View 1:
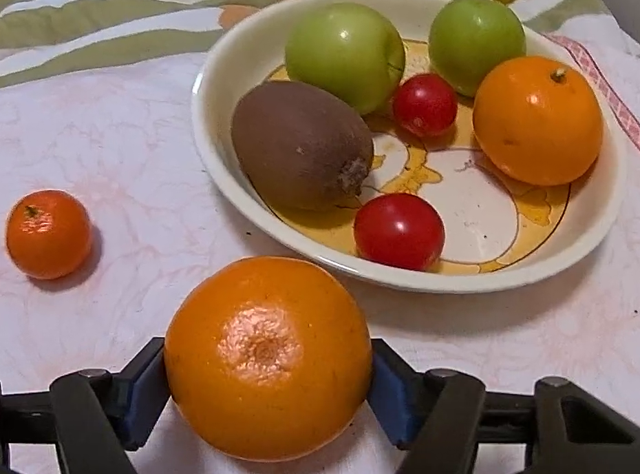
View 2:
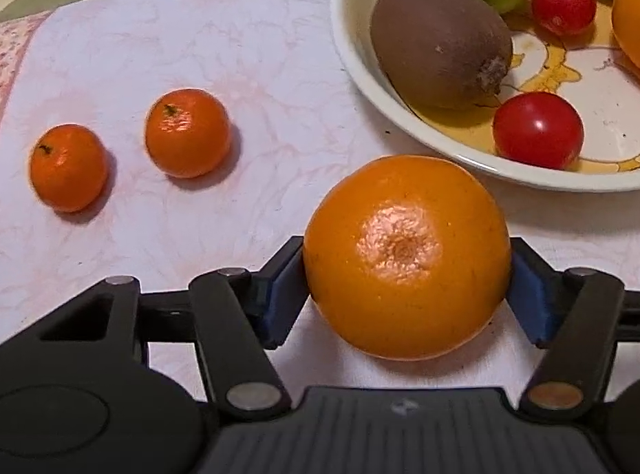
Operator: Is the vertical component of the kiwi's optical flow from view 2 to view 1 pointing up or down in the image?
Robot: down
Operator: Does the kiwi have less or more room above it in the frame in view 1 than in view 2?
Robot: more
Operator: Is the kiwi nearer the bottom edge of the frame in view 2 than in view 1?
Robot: no
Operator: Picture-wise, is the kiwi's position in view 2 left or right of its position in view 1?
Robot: right
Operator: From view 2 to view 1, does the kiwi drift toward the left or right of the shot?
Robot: left
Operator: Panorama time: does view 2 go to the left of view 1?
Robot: yes
